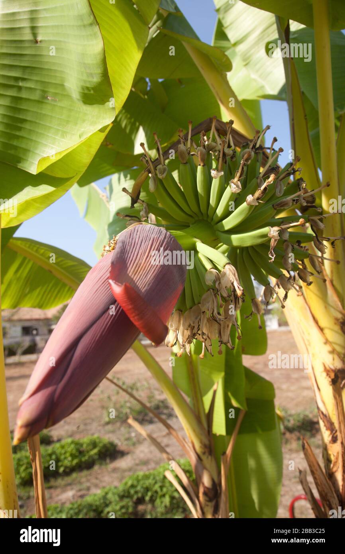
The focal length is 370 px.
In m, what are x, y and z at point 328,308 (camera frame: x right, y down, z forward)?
(0.45, 0.09, 1.06)

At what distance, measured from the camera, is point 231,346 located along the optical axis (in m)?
0.72

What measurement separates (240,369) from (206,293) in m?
1.03

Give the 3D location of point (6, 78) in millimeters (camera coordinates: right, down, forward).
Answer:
(-392, -470, 871)

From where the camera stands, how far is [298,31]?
152 centimetres

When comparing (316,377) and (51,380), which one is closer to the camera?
(51,380)

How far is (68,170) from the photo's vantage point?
96 cm

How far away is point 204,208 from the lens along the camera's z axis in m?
0.77

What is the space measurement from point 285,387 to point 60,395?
653cm

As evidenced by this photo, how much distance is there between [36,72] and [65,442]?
13.9 ft

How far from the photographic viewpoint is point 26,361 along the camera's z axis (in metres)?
9.42

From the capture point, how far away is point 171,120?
1626 mm

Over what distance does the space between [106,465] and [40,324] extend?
9273mm

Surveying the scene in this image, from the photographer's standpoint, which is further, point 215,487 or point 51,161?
point 215,487

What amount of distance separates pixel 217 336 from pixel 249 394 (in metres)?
1.19

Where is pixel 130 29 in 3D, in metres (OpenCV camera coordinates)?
(-0.11, -0.61, 0.91)

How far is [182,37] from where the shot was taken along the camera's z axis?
1.10m

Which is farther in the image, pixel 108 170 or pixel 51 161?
pixel 108 170

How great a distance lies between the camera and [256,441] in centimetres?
167

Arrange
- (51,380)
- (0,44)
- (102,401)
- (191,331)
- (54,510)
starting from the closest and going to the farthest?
(51,380)
(191,331)
(0,44)
(54,510)
(102,401)

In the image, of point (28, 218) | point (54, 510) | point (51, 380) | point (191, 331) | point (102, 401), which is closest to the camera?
point (51, 380)

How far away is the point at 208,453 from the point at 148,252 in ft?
4.10

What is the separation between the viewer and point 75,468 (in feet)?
13.1
